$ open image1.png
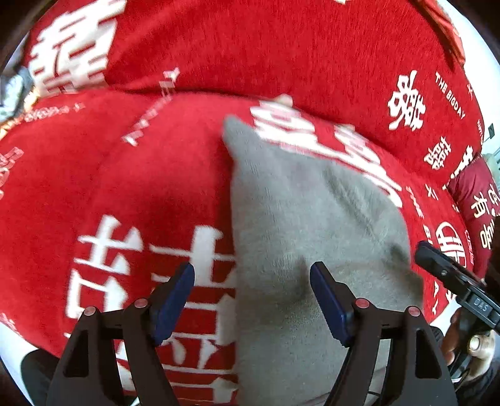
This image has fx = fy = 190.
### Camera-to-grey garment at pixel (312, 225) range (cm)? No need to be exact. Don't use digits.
sixteen centimetres

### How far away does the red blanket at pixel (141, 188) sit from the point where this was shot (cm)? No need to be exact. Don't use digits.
nineteen centimetres

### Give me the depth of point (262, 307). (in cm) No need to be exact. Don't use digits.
twelve centimetres

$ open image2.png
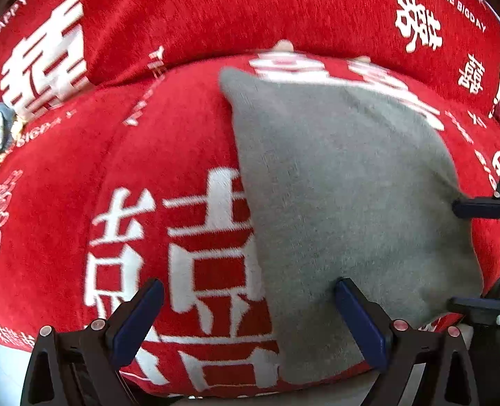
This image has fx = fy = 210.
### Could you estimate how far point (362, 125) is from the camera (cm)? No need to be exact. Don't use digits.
sixteen centimetres

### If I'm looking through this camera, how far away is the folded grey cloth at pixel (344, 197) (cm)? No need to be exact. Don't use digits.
twelve centimetres

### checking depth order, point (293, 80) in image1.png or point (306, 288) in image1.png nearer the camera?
point (306, 288) in image1.png

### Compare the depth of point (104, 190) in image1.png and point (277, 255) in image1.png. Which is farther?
point (104, 190) in image1.png

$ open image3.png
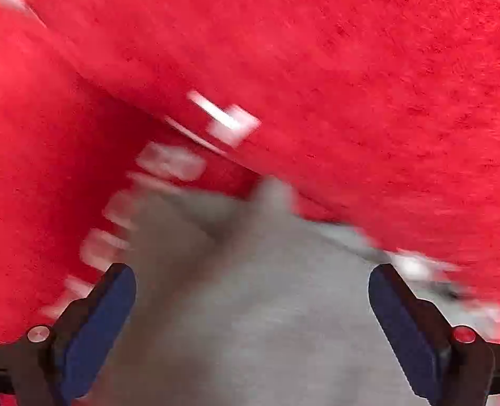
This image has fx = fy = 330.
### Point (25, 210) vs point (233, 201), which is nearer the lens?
point (25, 210)

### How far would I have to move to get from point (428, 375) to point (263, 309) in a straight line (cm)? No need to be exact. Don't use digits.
twelve centimetres

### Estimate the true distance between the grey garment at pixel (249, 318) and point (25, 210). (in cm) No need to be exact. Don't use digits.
fourteen centimetres

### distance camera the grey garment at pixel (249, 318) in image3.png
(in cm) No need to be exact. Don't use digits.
seventeen centimetres

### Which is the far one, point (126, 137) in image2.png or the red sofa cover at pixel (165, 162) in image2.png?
point (126, 137) in image2.png

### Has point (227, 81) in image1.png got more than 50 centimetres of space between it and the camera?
nope

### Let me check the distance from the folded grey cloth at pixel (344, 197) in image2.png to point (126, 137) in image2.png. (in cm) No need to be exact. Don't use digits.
twenty-seven centimetres

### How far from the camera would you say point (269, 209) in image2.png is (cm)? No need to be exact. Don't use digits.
thirteen centimetres

